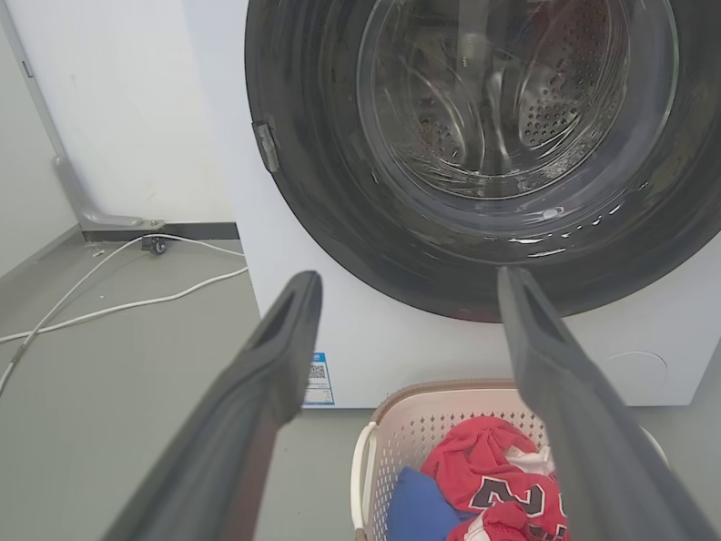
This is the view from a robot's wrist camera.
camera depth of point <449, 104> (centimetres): 46.7
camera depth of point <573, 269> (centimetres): 45.0
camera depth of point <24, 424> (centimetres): 80.9
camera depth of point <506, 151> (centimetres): 48.3
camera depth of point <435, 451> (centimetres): 56.8
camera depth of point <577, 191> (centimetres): 47.0
